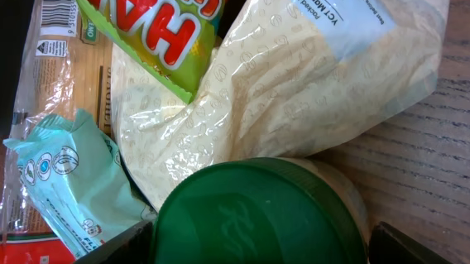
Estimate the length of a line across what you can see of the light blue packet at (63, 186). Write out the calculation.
Actual span ≈ 5.5 cm
Endpoints: (33, 204), (119, 156)
Apparent span = sqrt((119 - 33)^2 + (204 - 156)^2) = 98 px
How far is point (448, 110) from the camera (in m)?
0.130
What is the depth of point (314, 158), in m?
0.153
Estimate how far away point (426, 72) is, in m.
0.124
